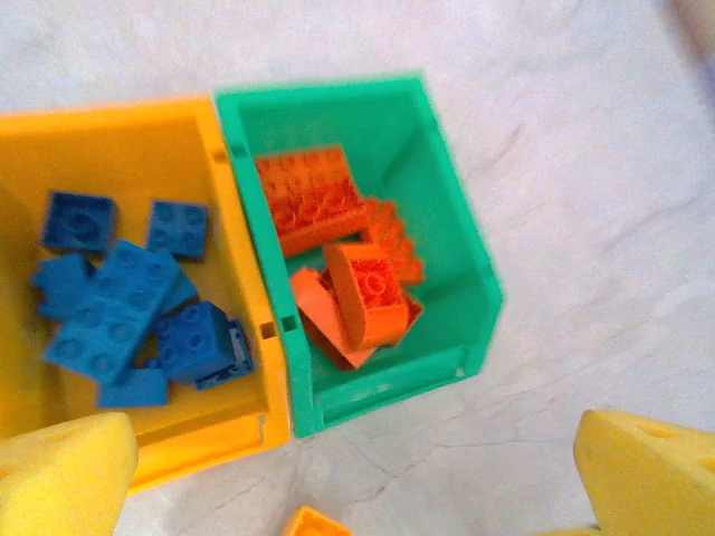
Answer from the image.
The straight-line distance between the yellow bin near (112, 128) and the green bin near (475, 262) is 194mm.
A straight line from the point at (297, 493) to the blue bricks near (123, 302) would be 148mm long.
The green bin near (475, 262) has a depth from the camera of 239mm.
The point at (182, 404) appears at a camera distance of 248mm.
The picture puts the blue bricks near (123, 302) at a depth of 206mm.
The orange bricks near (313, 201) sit 271mm from the camera.
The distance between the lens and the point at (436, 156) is 246mm.
